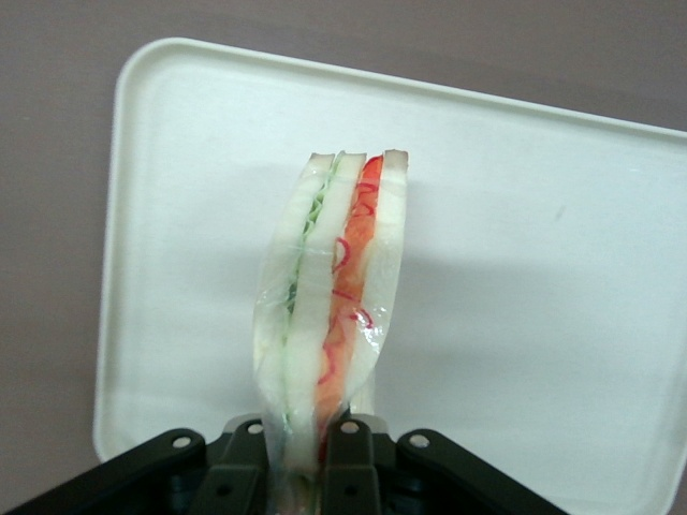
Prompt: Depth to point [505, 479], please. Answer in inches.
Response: 3.8 in

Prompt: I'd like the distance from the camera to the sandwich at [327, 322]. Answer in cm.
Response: 13.3 cm

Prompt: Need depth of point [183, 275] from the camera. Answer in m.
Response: 0.250 m

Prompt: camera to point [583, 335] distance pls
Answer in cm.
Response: 26.6 cm

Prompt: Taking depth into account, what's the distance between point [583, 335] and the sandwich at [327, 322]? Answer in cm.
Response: 20.8 cm

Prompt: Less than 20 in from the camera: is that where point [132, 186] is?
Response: Yes

